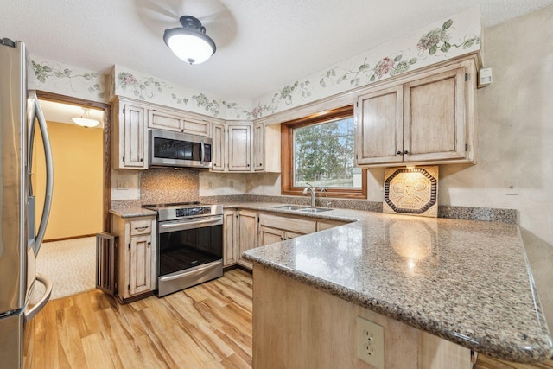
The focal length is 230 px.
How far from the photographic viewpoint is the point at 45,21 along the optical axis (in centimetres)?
177

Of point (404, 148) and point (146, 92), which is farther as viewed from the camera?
point (146, 92)

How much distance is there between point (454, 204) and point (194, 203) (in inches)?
112

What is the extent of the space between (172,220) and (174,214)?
7 cm

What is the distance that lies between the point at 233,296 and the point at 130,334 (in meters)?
0.92

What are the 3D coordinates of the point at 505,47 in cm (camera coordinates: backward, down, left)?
(-173, -102, -169)

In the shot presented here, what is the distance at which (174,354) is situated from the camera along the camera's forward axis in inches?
64.4

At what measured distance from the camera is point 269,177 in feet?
11.7

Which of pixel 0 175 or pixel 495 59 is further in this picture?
pixel 495 59

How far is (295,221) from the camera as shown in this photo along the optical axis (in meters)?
2.44

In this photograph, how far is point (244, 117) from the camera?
3455 mm

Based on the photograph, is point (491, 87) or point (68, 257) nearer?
point (491, 87)

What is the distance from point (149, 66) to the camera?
97.5 inches

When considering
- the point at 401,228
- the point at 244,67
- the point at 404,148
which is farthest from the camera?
the point at 244,67

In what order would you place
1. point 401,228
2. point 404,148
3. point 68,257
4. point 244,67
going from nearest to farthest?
point 401,228
point 404,148
point 244,67
point 68,257

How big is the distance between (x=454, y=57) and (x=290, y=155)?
212cm

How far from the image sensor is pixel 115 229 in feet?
8.26

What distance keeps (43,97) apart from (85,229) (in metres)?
3.55

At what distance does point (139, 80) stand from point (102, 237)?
5.73 ft

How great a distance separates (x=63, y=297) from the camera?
240cm

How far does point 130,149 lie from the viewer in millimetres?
2527

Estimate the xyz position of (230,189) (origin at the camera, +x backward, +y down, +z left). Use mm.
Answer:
(-3730, 83, 736)

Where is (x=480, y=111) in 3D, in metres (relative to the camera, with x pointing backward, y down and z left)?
(-1.81, -0.57, -1.58)
